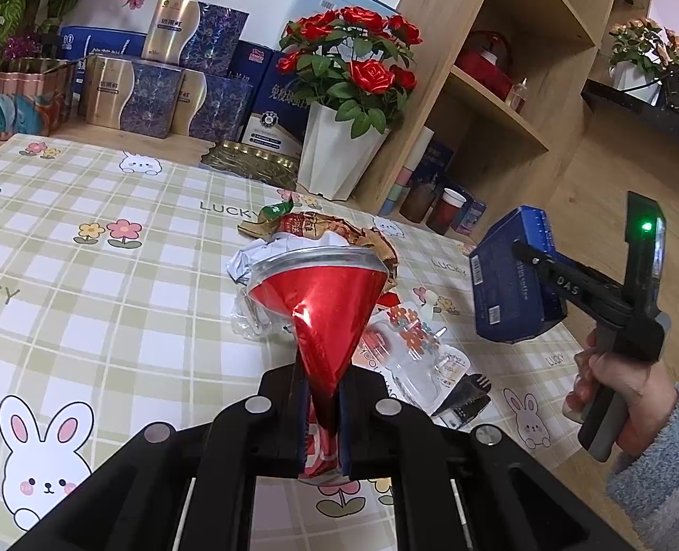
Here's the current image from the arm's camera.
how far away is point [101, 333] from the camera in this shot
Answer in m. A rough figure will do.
0.20 metres.
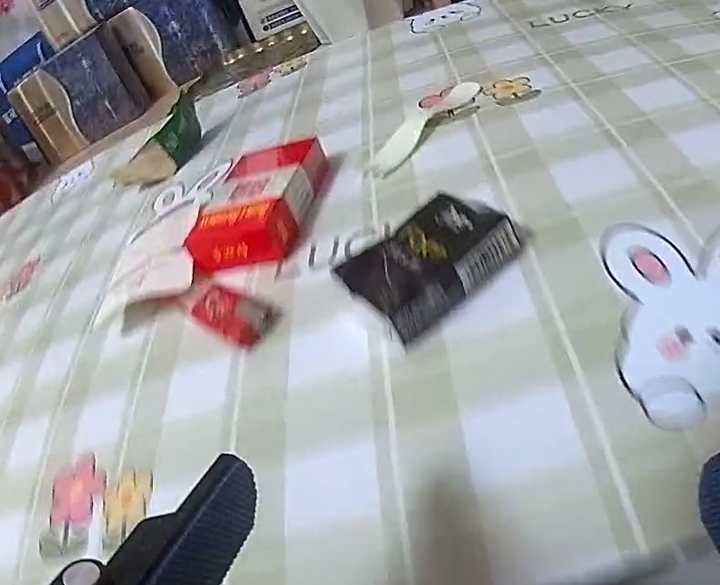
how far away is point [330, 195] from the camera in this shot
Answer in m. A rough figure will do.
0.32 metres.
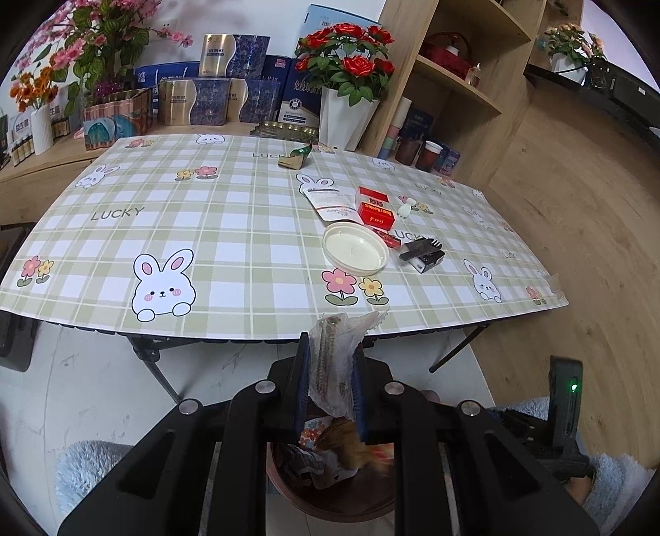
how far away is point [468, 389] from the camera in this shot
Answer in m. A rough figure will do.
0.79 metres.
